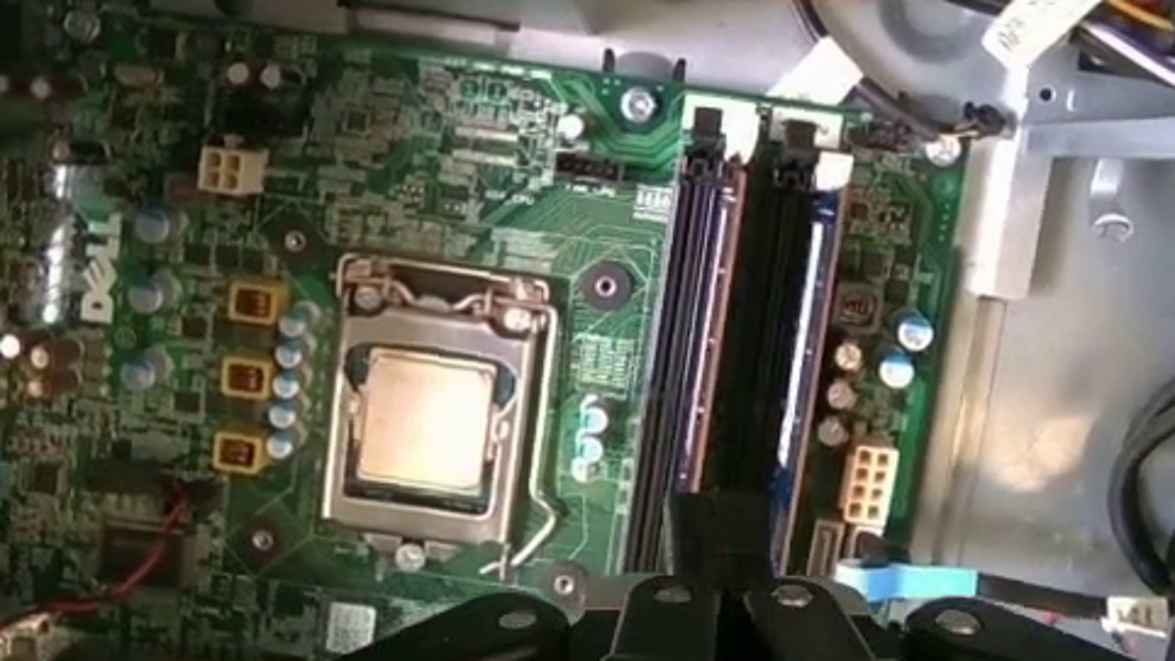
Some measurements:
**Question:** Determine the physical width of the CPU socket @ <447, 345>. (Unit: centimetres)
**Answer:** 5

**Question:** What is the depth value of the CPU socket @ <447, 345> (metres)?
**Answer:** 0.23

